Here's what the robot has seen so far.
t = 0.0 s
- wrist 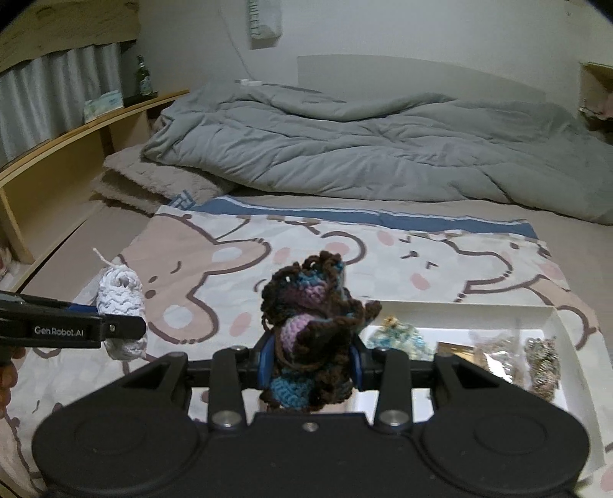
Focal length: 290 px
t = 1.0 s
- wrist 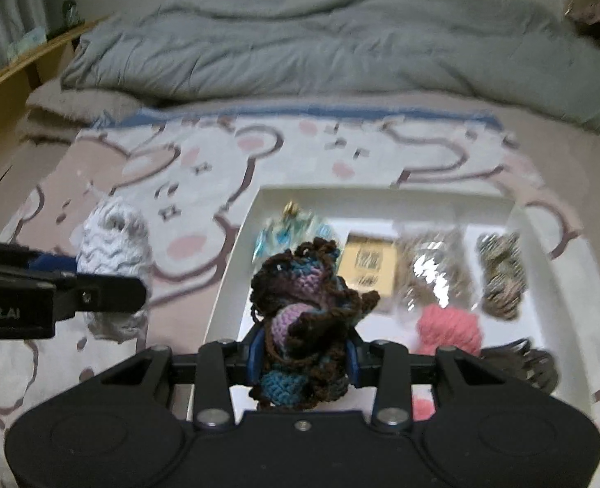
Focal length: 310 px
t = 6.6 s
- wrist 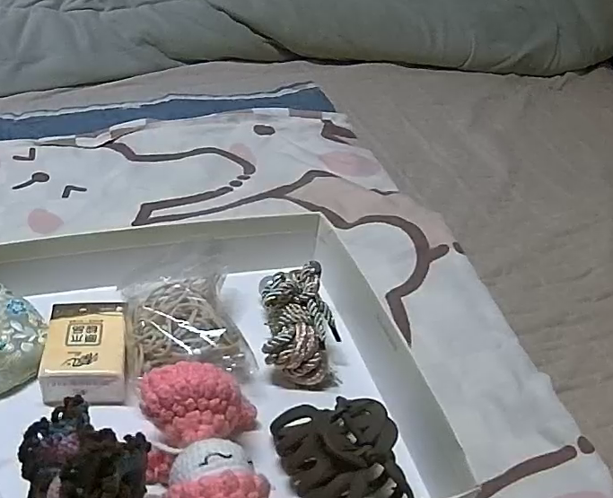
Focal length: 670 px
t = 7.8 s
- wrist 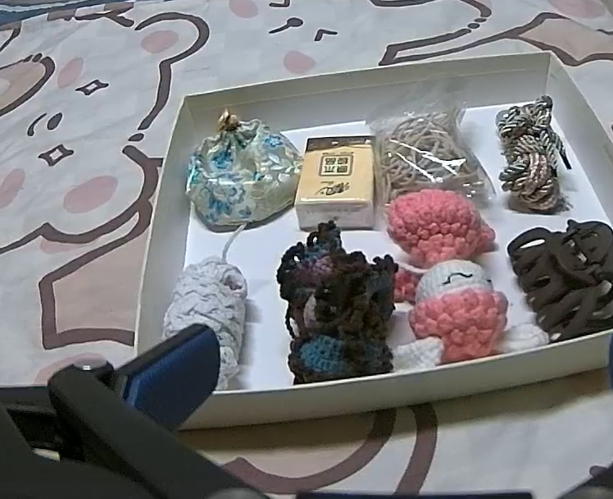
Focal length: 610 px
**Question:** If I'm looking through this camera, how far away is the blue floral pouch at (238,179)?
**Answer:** That's 17.4 inches.

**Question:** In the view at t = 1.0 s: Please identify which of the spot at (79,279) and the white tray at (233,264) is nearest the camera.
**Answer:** The spot at (79,279) is nearer the lens.

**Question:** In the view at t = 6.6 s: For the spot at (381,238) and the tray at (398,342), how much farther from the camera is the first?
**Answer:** The gap is 5.7 inches.

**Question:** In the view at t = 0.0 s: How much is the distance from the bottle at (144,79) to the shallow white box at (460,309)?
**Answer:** Around 61.6 inches.

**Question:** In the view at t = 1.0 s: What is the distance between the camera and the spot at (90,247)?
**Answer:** Approximately 5.3 inches.

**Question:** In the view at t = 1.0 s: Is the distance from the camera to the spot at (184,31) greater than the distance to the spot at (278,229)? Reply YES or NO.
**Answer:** YES

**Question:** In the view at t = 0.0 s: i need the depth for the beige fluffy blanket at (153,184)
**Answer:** The camera is 28.1 inches from the beige fluffy blanket at (153,184).

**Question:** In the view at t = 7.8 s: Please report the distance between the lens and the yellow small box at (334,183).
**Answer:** It's roughly 16.8 inches from the lens.

